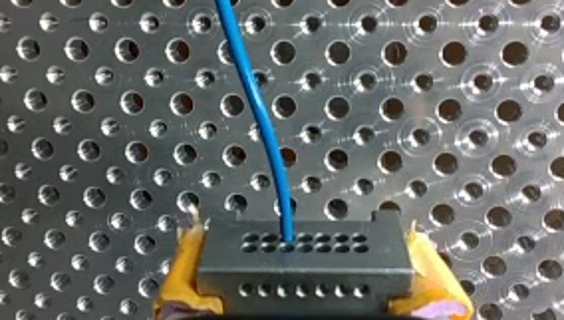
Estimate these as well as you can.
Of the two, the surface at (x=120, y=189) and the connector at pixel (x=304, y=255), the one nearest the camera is the connector at pixel (x=304, y=255).
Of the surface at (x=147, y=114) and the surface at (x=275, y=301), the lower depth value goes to the surface at (x=275, y=301).
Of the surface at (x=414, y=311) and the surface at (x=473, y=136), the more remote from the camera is the surface at (x=473, y=136).
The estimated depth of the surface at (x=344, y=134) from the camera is two hundred twenty-three millimetres.
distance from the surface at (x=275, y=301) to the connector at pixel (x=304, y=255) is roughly eleven millimetres
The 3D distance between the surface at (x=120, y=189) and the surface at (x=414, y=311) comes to one hundred sixty-two millimetres.
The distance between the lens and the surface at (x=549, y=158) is two hundred twelve millimetres.
